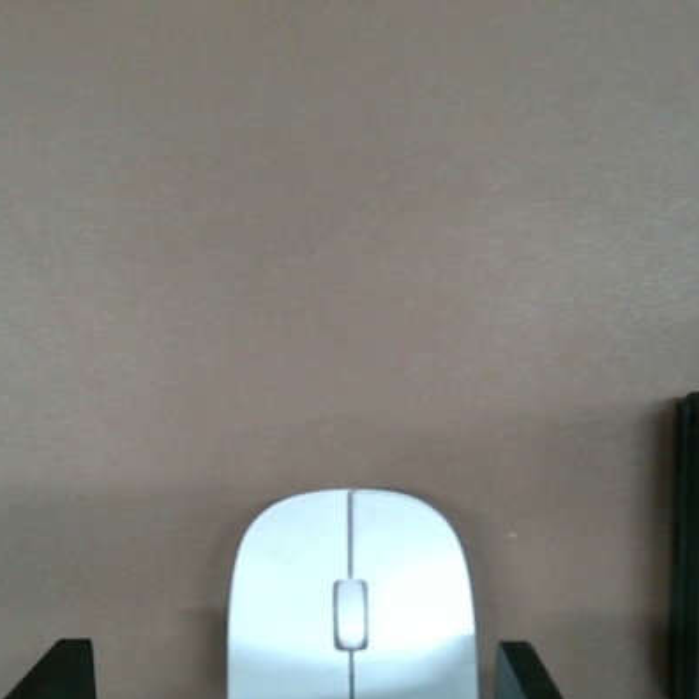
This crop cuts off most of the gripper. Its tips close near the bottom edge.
gap between jaw tips and the mouse at <352, 653>?
About 0.021 metres.

